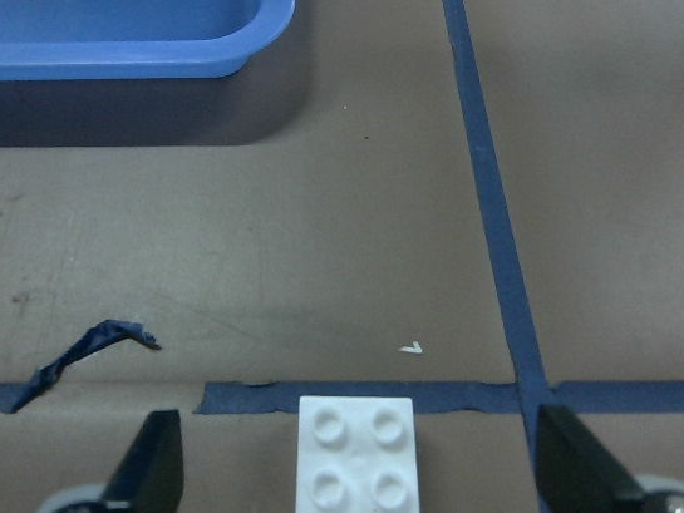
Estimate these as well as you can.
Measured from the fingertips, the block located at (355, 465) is 1.1 cm away.
